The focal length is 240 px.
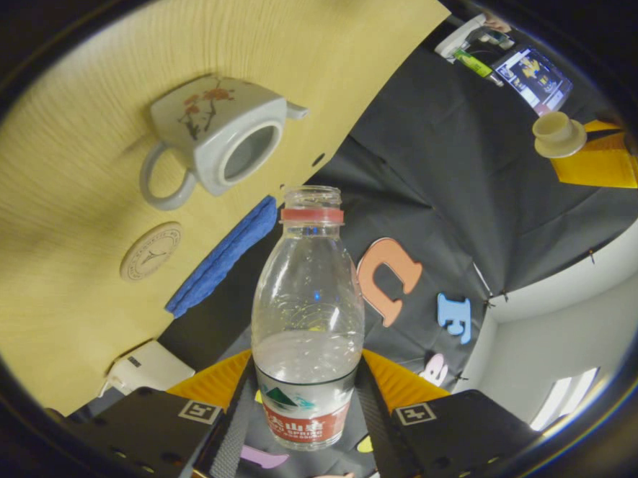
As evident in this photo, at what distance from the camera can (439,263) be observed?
1.135 m

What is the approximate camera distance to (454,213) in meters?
1.058

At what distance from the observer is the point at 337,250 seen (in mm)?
111

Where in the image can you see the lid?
(557, 135)

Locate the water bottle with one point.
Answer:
(308,324)

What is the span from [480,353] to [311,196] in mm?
1903

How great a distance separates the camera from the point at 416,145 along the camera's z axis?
0.852 metres

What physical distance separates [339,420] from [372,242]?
0.863 metres

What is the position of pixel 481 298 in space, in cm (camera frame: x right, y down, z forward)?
(118.9, 46.5, 133.7)

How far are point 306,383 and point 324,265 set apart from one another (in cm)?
6.5

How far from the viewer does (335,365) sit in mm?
94

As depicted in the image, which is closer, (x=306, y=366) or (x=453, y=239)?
(x=306, y=366)

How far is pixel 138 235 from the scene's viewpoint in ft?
0.664

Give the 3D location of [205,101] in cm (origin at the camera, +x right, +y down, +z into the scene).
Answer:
(-6.3, -9.1, 9.9)

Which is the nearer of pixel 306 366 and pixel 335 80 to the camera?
pixel 306 366

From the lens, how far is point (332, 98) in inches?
14.33

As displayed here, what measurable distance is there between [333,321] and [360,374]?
0.150 ft

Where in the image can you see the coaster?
(151,251)

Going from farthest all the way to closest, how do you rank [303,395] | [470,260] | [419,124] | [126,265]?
[470,260] > [419,124] > [126,265] > [303,395]

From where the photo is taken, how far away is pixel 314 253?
0.350ft
